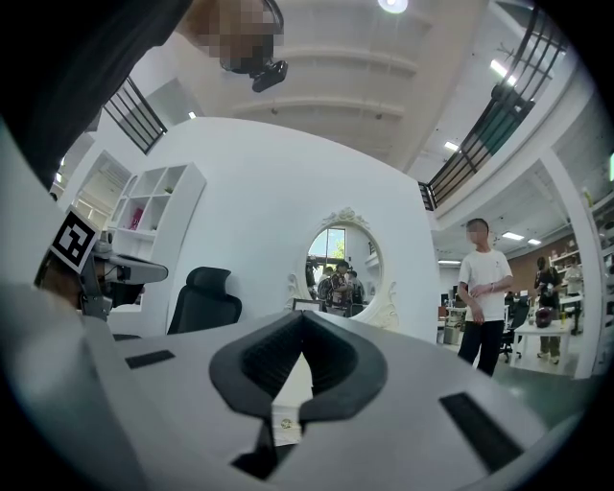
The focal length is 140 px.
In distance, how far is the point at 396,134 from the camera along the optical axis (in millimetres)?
3386

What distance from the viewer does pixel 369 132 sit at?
3.491m

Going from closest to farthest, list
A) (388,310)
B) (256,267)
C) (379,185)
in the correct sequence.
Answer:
(388,310) → (256,267) → (379,185)

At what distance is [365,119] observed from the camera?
324.5 cm

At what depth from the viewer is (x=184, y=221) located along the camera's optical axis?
0.967 m

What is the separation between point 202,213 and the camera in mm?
1027

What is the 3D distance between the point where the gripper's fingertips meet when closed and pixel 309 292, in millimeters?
724

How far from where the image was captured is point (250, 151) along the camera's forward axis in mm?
1221

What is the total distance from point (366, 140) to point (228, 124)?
389.6cm

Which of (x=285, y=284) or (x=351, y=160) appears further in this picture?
(x=351, y=160)

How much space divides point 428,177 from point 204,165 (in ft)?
17.629

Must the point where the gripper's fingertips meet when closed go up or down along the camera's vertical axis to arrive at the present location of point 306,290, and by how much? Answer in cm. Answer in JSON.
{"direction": "down", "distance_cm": 20.6}

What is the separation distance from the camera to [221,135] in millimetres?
1392

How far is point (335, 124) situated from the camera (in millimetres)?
3491

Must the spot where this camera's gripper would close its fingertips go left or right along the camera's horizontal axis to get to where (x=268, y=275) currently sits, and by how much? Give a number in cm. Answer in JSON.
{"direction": "left", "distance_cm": 22.2}

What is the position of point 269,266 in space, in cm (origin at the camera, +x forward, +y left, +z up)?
(86.5, 22.7, -14.4)

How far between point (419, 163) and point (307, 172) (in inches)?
183.68

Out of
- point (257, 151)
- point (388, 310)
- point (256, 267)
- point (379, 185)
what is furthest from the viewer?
point (257, 151)

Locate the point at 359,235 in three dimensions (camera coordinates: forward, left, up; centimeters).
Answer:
(91.0, -34.5, 4.7)

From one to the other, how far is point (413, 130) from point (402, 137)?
39.4 cm

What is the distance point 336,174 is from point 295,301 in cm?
96.2

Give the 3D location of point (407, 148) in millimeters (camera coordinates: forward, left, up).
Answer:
(3343, -3003, 2811)

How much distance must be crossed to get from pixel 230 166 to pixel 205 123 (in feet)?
4.801

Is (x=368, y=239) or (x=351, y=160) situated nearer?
(x=368, y=239)

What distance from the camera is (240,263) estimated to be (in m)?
0.881

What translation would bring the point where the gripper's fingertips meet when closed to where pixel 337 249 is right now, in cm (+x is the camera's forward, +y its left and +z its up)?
(78.7, -20.1, 0.8)

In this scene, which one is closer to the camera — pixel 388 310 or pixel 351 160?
pixel 388 310
